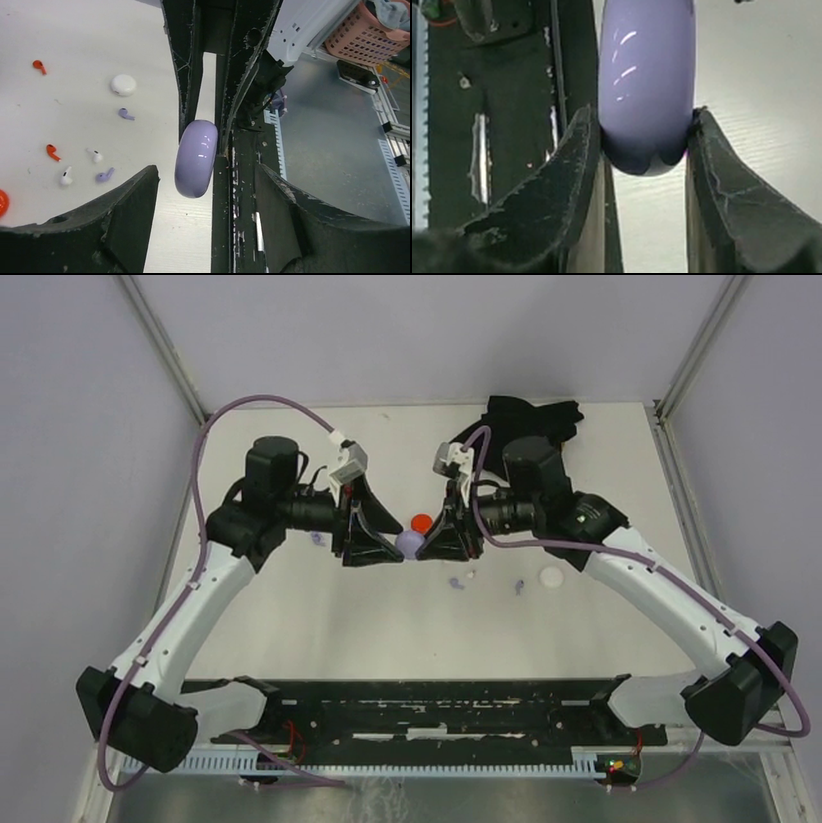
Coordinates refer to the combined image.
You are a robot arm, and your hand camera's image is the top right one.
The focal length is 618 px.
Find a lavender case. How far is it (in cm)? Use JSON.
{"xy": [647, 68], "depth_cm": 12.0}
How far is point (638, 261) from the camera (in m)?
0.427
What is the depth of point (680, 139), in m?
0.127
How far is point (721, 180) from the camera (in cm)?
9.7
